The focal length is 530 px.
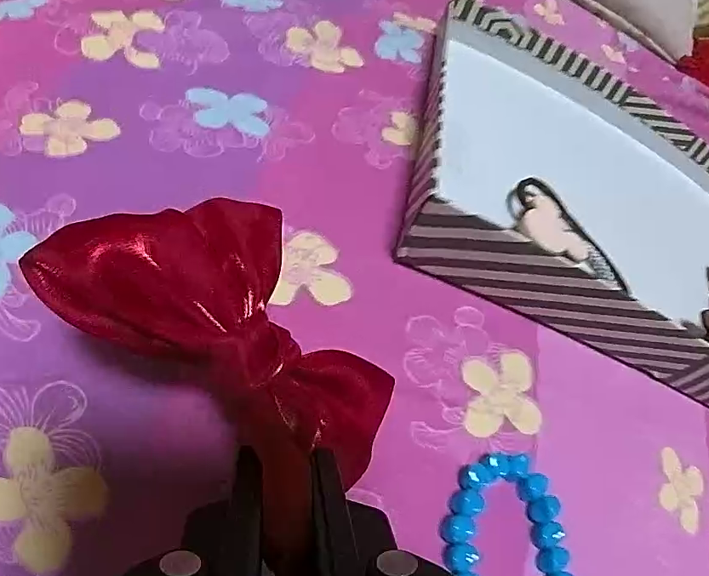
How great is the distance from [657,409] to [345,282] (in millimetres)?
158

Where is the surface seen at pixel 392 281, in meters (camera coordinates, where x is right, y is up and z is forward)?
(0.015, 0.003, 0.199)

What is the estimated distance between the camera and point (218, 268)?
126 mm

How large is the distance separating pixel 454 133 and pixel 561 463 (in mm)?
173

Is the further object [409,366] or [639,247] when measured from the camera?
[639,247]

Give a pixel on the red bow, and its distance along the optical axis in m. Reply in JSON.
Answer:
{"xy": [204, 304], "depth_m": 0.118}

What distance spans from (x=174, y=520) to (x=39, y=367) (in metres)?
0.062

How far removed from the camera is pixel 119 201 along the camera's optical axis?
181 millimetres

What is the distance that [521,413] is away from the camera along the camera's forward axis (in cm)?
18.5

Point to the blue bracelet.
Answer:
(502, 516)

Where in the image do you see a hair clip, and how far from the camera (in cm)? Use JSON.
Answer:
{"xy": [553, 223], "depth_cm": 22.9}

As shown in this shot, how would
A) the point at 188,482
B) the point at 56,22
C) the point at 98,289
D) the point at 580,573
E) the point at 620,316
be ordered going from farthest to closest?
the point at 56,22 > the point at 620,316 > the point at 580,573 > the point at 188,482 > the point at 98,289

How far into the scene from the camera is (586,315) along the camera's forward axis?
19.9 centimetres

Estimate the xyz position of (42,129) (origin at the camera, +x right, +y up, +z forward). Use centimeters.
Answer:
(-13.1, 7.2, 19.0)

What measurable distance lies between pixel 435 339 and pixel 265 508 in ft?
0.344

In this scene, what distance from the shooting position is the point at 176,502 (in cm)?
13.0

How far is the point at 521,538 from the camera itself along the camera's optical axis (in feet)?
0.514

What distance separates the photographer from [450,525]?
14.7 centimetres

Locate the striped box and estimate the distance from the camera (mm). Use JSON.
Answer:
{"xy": [545, 287], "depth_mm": 193}

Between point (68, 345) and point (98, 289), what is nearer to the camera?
point (98, 289)

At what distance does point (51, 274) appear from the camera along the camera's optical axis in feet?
0.341
